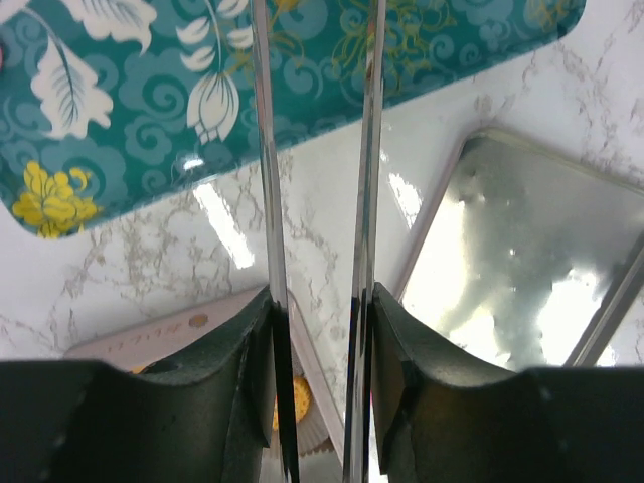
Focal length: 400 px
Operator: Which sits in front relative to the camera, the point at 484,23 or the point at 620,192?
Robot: point at 484,23
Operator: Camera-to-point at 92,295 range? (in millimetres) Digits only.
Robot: 278
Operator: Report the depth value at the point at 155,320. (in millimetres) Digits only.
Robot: 288
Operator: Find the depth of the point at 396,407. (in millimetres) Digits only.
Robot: 85
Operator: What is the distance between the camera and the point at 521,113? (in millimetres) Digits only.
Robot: 269
